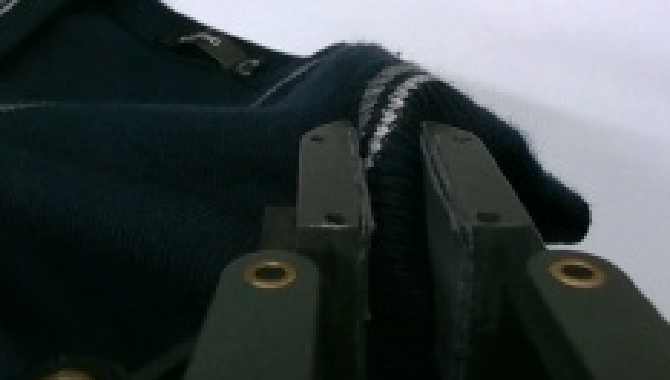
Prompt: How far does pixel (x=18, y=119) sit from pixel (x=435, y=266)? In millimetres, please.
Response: approximately 151 millimeters

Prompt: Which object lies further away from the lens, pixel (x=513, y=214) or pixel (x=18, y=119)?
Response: pixel (x=18, y=119)

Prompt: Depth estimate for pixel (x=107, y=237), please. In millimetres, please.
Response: approximately 162 millimeters

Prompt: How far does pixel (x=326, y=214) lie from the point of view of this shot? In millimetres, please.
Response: approximately 82 millimeters

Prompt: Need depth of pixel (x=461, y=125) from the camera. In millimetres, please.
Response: approximately 121 millimeters

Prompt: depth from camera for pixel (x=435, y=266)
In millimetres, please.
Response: approximately 93 millimeters

